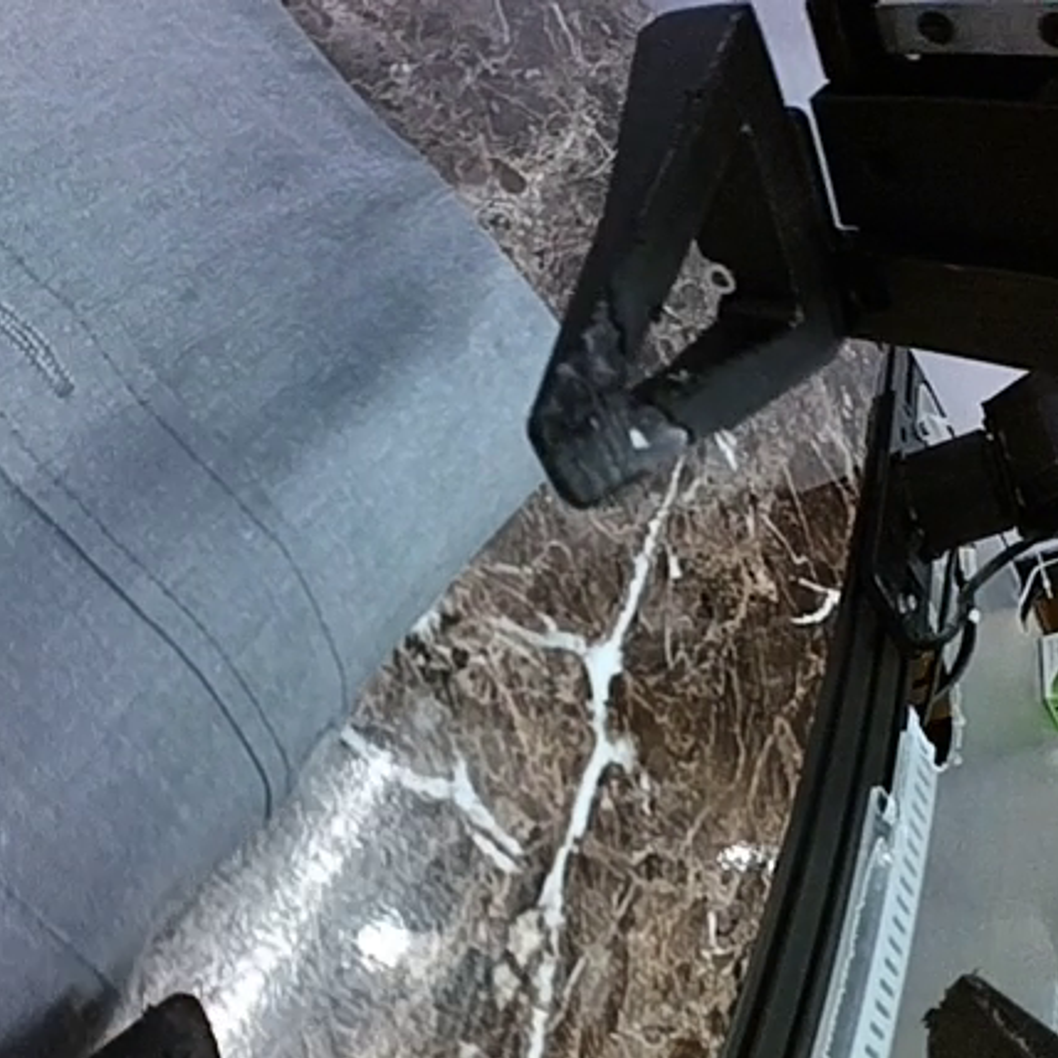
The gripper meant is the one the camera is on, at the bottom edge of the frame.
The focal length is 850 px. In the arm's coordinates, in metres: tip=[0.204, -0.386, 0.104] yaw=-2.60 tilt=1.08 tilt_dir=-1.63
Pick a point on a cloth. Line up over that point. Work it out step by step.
Cloth: at (164, 369)
Where the gripper would land: (252, 991)
Offset right in the picture ≈ -0.051 m
Offset up in the picture ≈ 0.096 m
Picture right, in the arm's axes = (cos(yaw), sin(yaw)) = (cos(-2.60), sin(-2.60)) = (-0.857, -0.516)
Picture up, in the arm's axes = (-sin(yaw), cos(yaw)) = (0.516, -0.857)
Move = offset right × picture right + offset up × picture up = -0.051 × (-0.857, -0.516) + 0.096 × (0.516, -0.857) = (0.093, -0.056) m
Goal = tip + move = (0.204, -0.386) + (0.093, -0.056) = (0.297, -0.442) m
Length of the move = √(0.093² + (-0.056)²) = 0.109 m
Already lined up (within 0.02 m)? 0.109 ≥ 0.02, so no
